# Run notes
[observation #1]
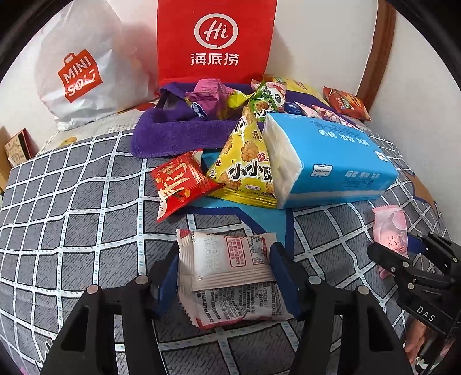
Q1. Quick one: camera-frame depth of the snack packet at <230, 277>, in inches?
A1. ~3.8 inches

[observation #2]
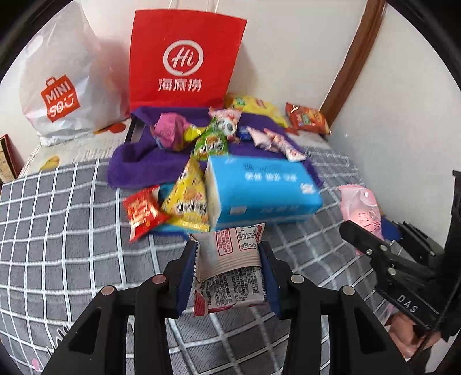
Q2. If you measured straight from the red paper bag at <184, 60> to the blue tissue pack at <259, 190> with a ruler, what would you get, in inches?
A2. ~12.3 inches

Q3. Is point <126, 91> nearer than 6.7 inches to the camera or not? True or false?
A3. false

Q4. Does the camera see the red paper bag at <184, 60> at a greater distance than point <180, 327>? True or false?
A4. true

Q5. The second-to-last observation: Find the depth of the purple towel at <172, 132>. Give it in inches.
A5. ~6.5 inches

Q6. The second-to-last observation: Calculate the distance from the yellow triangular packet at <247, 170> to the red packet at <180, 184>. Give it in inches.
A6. ~2.1 inches

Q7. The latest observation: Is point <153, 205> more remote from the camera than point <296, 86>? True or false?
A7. false

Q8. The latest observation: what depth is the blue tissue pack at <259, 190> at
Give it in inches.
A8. ~8.1 inches

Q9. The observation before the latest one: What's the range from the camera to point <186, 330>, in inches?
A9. ~3.3 inches

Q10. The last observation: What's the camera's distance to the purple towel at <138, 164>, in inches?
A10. ~8.4 inches

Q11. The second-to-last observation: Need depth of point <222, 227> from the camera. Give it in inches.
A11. ~5.4 inches

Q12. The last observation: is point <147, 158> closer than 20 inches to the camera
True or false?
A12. true

